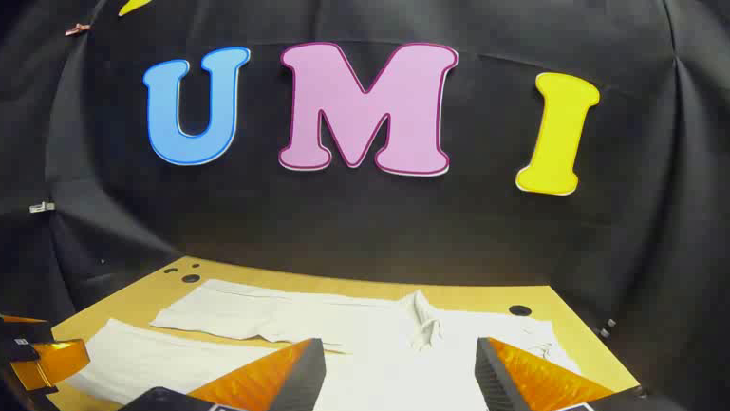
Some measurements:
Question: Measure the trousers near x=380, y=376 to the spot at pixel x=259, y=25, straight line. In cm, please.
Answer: Approx. 76.1 centimetres

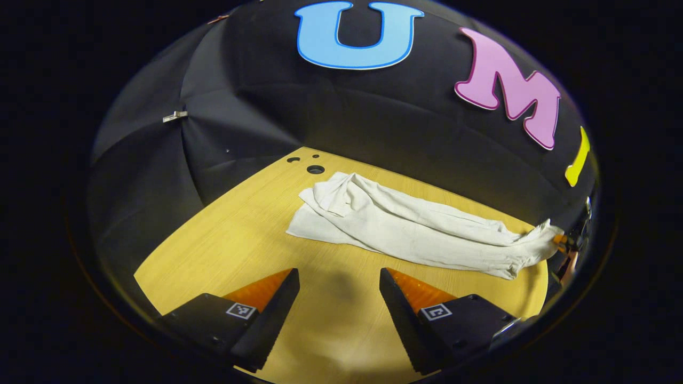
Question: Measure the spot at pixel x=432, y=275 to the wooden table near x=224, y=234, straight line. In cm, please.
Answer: Approx. 41.1 centimetres

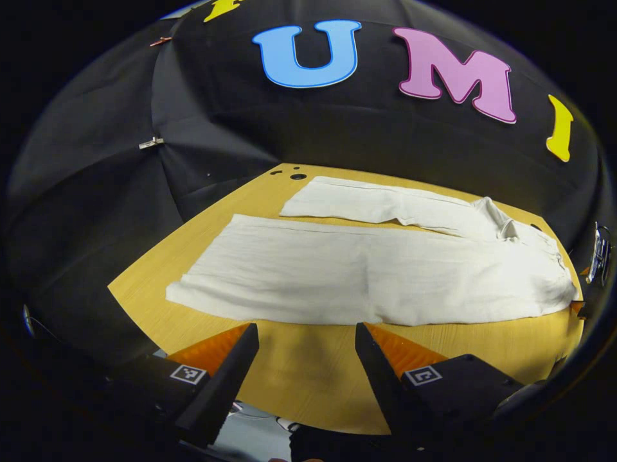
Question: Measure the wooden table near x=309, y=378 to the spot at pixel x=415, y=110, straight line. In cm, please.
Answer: Approx. 61.7 centimetres

